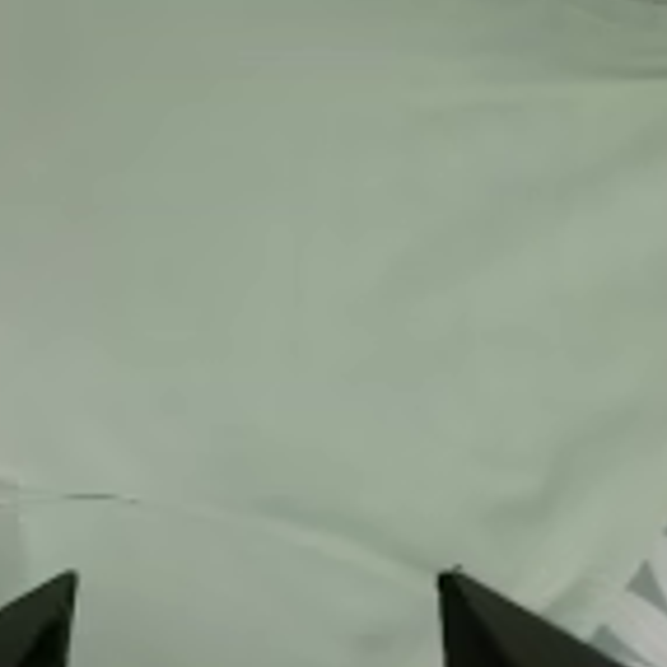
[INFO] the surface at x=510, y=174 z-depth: 23.5 cm
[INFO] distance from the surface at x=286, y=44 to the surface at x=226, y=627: 17.4 cm
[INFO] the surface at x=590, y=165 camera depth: 22.8 cm
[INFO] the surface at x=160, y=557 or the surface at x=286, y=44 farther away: The surface at x=160, y=557
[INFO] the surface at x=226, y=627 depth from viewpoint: 32.0 cm
